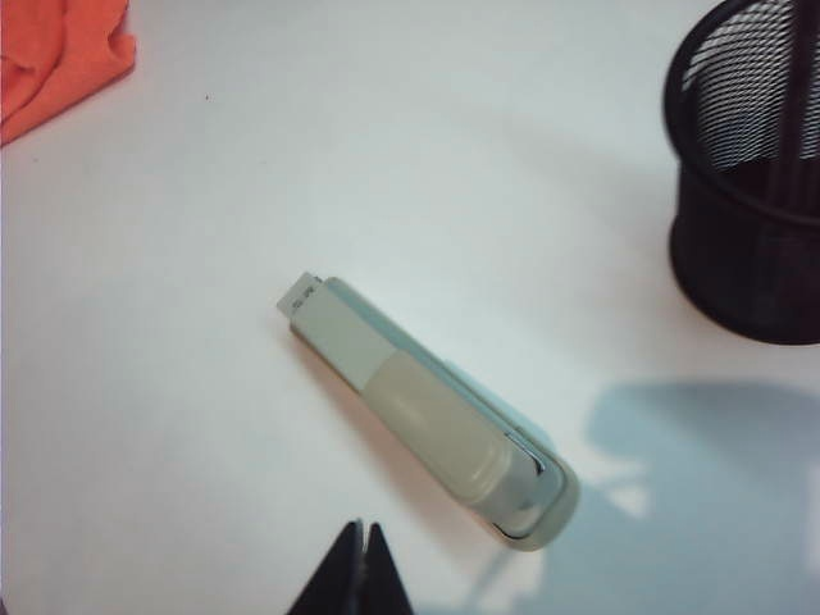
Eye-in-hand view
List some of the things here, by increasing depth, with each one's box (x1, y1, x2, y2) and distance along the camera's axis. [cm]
- black mesh pen holder: [665, 0, 820, 343]; 19.9 cm
- orange cloth: [0, 0, 136, 145]; 48.4 cm

